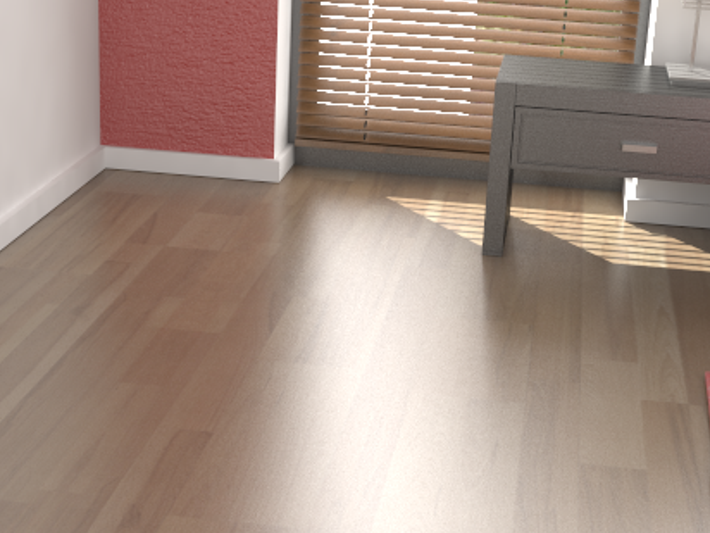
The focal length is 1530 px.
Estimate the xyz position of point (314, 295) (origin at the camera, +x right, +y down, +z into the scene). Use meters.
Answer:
(-0.09, 0.07, 3.39)

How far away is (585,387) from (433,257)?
847 millimetres

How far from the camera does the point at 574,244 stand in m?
3.87

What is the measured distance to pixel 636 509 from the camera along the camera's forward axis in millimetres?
2431

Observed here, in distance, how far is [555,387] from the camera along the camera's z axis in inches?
115

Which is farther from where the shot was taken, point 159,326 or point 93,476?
point 159,326

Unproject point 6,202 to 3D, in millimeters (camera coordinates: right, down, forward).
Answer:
(-827, -149, 3657)

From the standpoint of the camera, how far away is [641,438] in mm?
2706

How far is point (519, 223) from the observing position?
4.03 metres

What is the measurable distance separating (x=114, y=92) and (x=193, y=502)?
216 centimetres

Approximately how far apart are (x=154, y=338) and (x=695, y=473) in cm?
112

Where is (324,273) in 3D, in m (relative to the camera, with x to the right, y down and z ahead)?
(-0.07, 0.02, 3.54)

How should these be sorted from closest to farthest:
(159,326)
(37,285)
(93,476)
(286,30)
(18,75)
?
(93,476) < (159,326) < (37,285) < (18,75) < (286,30)

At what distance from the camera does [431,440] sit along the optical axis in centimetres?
266

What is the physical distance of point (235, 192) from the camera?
165 inches

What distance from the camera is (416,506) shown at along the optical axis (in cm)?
241

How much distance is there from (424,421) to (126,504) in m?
0.61

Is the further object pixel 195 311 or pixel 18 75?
pixel 18 75

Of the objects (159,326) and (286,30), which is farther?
(286,30)

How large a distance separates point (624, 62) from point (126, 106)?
139 centimetres

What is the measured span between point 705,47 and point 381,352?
1.43 metres

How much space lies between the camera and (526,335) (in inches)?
126

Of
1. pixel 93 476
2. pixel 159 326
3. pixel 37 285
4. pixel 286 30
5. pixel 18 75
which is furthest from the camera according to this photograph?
pixel 286 30
